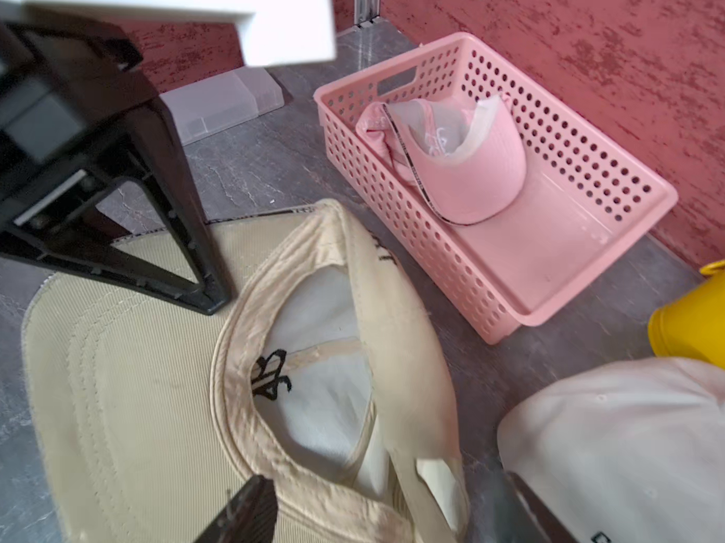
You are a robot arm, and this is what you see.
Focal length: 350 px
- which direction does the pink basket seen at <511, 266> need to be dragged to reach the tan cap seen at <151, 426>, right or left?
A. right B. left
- B
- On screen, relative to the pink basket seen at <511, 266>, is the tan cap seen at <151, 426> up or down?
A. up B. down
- B
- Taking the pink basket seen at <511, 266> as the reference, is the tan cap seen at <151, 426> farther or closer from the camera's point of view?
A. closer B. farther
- A
